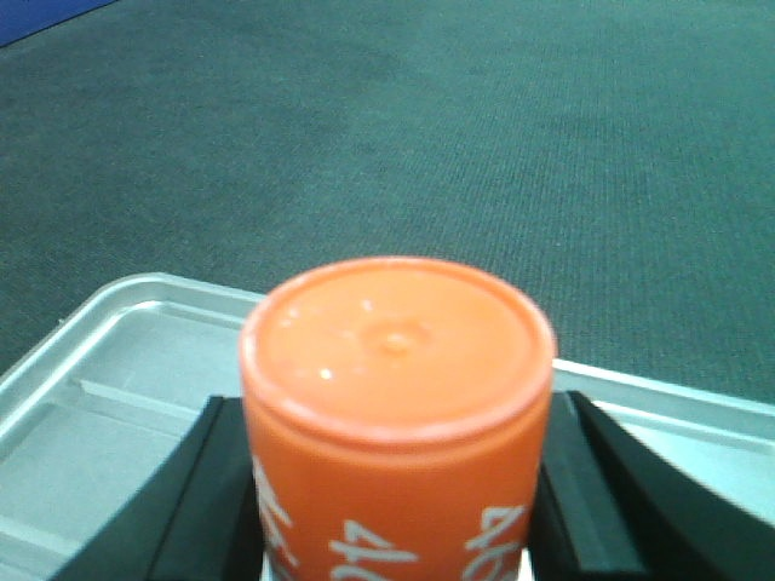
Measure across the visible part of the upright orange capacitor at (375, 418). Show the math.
Physical span ~ 3.7 cm
Endpoints: (246, 418), (547, 418)
Apparent span = 547 - 246 = 301 px
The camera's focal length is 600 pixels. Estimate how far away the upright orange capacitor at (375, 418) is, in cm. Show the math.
Depth = focal length * physical span / apparent span = 600 * 3.7 / 301 = 7.4 cm
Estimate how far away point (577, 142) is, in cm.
32.5
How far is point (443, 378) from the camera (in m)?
0.074
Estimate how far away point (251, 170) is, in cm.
28.7
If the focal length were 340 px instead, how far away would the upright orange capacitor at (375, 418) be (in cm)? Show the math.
Depth = focal length * physical span / apparent span = 340 * 3.7 / 301 = 4.2 cm
